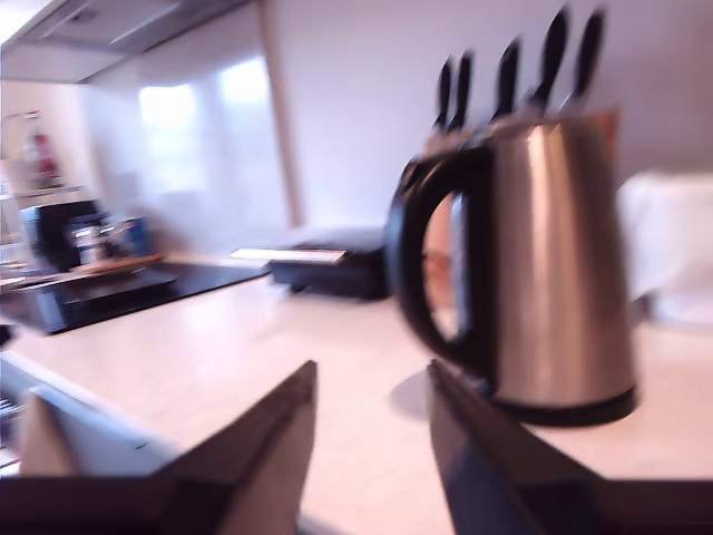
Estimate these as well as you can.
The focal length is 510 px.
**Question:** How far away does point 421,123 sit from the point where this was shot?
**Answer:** About 0.921m from the camera.

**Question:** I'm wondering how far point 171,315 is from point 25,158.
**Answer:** Just about 1.091m.

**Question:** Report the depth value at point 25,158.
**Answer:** It's about 1.614m away.

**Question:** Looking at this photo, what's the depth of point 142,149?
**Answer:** About 1.414m.

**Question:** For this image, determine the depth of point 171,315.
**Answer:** Roughly 0.922m from the viewpoint.

